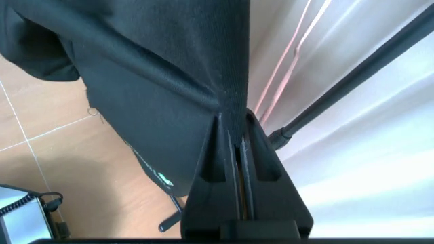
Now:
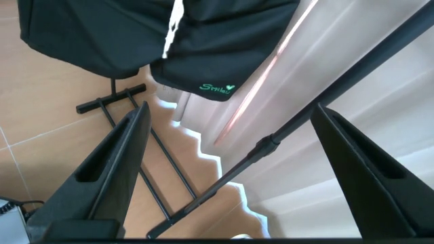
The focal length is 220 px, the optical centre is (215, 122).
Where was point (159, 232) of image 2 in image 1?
[172, 222]
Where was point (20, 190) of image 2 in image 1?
[38, 182]
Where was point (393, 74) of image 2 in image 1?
[414, 64]
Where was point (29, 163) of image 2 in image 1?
[46, 156]
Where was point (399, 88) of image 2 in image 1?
[420, 79]
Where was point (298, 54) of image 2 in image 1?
[310, 45]
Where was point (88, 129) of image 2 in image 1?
[101, 123]
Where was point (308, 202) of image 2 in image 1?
[320, 196]
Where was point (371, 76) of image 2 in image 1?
[389, 67]
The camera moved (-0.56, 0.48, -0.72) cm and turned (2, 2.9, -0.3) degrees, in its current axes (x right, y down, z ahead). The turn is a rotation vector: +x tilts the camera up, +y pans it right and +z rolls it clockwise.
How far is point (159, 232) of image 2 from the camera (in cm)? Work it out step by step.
Match in image 1: (172, 222)
Lens distortion: small
With the camera's turn undone = (172, 222) rotated by (-2, -2.9, 0.3) degrees = (159, 232)
Shift in x = 159 - 159 = 0 px, too small to triangulate
Depth: about 99.8 cm
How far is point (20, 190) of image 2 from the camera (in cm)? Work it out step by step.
Match in image 1: (38, 182)
Lens distortion: too large to triangulate
Depth: about 90.7 cm
